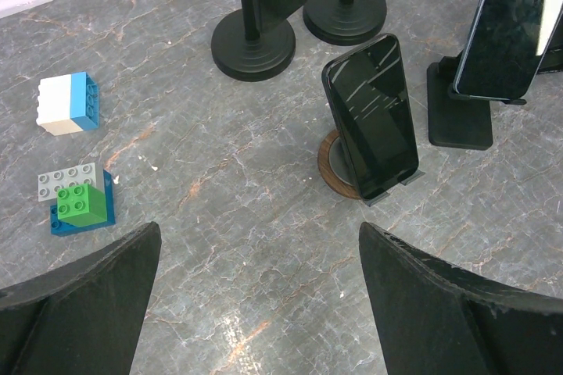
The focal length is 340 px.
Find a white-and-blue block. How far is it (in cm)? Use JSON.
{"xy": [67, 91], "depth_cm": 40.8}
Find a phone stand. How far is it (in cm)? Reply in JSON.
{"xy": [343, 21], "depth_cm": 44.2}
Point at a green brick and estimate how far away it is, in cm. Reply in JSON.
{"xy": [80, 198], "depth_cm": 33.7}
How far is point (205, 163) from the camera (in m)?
0.404
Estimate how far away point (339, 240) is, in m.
0.368
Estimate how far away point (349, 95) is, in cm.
27.9
